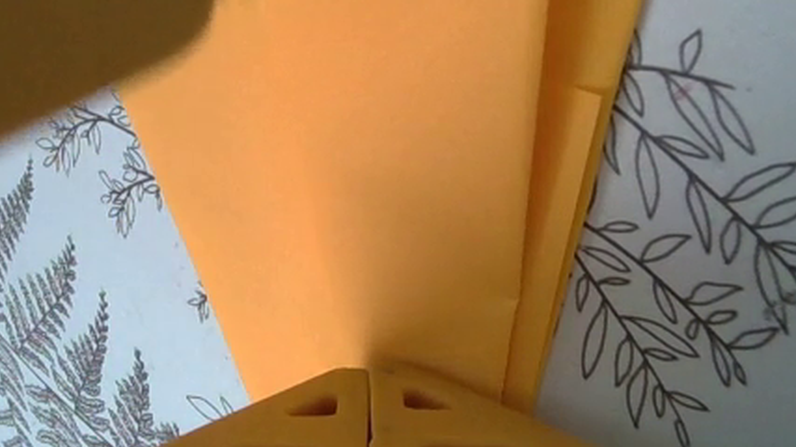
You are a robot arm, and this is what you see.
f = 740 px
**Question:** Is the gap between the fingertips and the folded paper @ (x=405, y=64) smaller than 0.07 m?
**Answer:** Yes.

